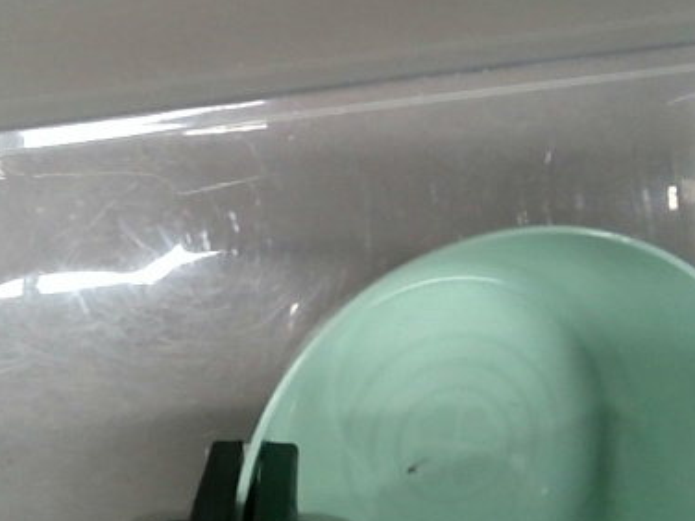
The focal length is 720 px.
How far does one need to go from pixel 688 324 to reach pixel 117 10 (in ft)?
0.437

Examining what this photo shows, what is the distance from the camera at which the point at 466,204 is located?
0.194 m

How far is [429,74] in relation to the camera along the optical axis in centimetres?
18.9

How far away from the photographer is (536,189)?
0.195m

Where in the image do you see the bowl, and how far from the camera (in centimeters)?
(568,438), 19.4 centimeters

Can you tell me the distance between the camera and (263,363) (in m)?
0.193

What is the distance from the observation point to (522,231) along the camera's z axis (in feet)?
0.480

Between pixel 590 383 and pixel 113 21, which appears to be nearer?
pixel 113 21

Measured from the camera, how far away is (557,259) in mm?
164

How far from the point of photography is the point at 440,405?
0.191 meters

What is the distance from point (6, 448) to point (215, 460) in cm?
7.7

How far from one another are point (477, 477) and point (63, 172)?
13.8cm

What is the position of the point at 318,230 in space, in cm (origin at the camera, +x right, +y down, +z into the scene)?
(-0.8, -0.8, 19.2)

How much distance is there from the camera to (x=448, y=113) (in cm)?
19.2

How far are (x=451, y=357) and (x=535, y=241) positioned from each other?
0.158 feet

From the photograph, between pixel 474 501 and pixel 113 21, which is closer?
pixel 113 21

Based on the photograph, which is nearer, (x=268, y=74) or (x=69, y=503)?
(x=268, y=74)

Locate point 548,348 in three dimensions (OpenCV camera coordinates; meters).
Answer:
(0.052, 0.023, 0.190)
